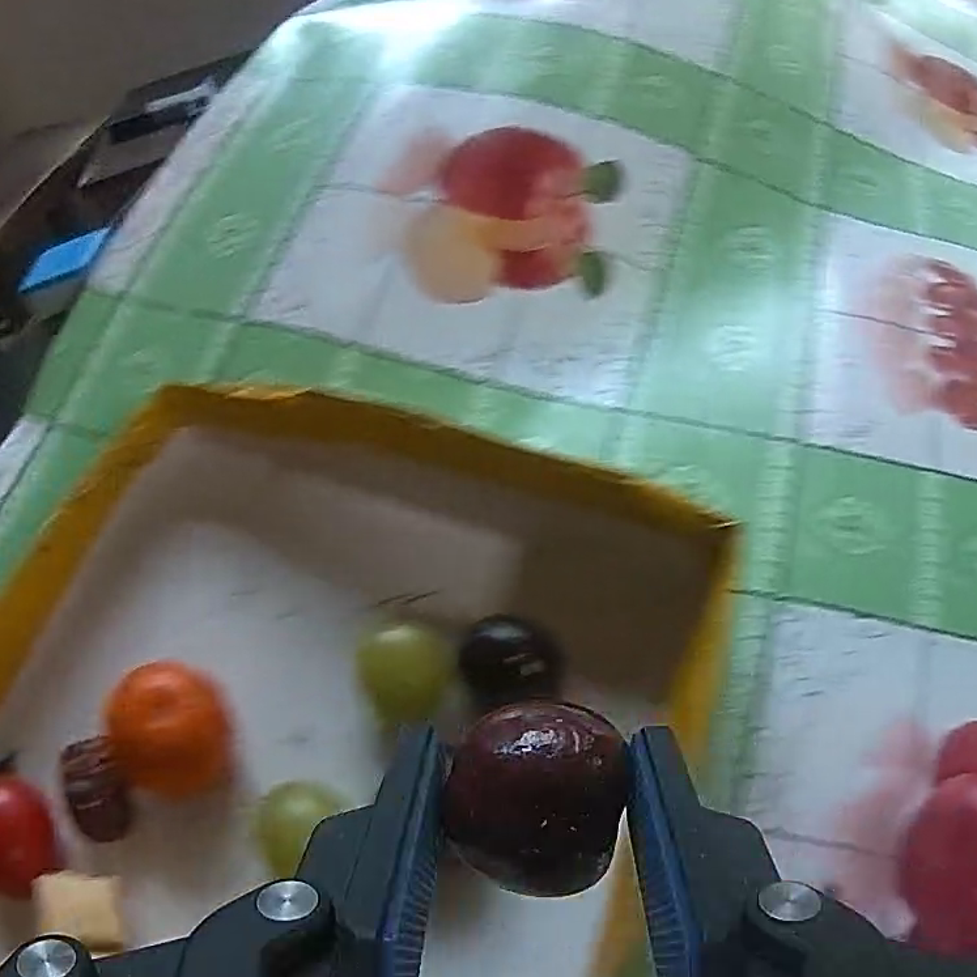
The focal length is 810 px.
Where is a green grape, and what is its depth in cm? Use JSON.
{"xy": [399, 659], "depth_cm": 19.9}
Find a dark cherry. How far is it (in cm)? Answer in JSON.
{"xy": [538, 784], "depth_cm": 10.9}
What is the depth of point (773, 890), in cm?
8.0
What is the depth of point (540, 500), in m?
0.213
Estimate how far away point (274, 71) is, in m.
0.318
